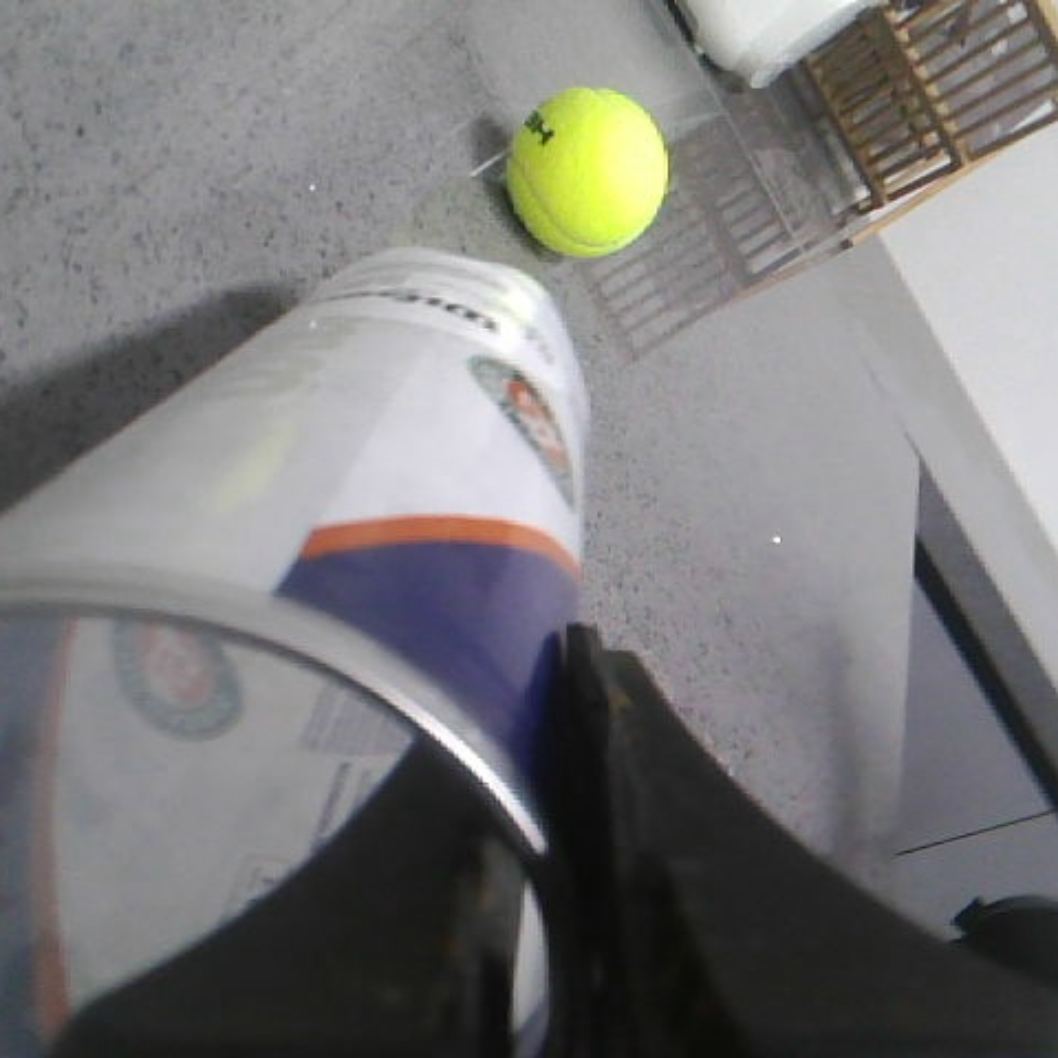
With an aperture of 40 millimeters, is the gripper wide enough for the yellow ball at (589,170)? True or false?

false

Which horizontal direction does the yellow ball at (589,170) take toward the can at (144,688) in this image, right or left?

left

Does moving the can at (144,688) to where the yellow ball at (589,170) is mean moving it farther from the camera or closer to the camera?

farther

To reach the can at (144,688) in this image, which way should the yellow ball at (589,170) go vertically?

down

